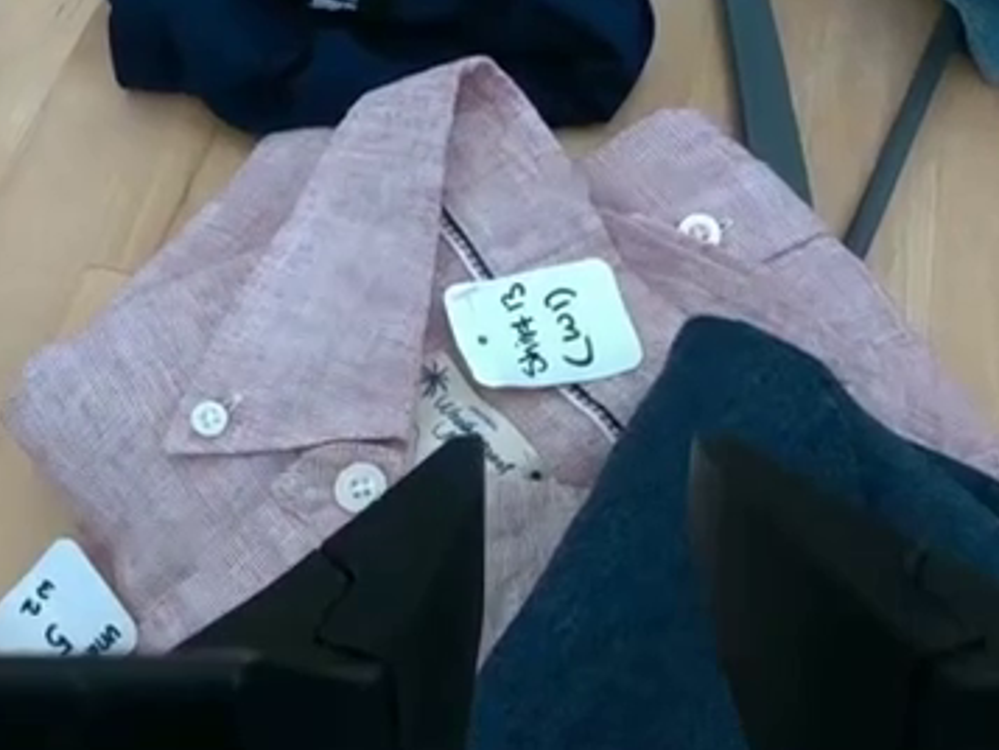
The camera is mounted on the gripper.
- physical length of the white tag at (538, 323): 4.8 centimetres
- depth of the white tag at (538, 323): 24.8 centimetres
